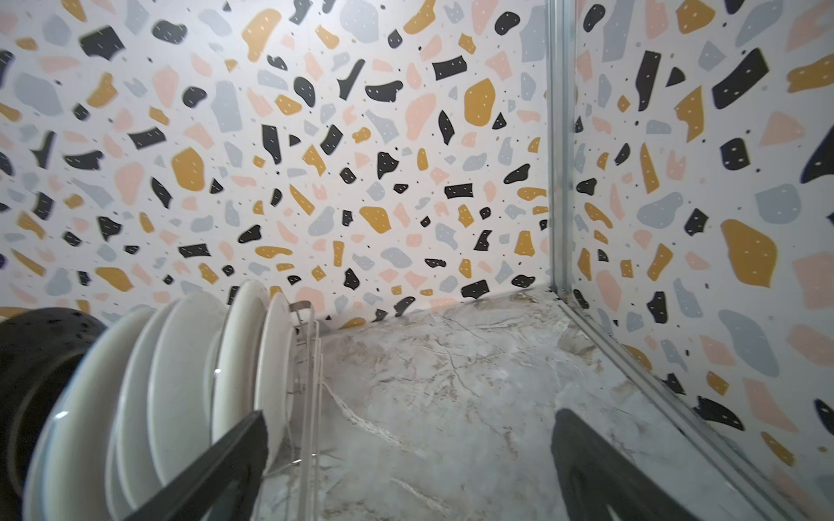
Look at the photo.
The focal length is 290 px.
Side of the dish rack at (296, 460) with respect to the end effector: left or right?
Answer: Left.
How much up or down, in end-effector terms, separates the jaws' aim from the dish rack? Roughly is fine.
Answer: Down by 0.27 m.
If the end effector travels 0.084 m straight along where it's pointed, does it stop short of the dish rack?
Answer: Yes.
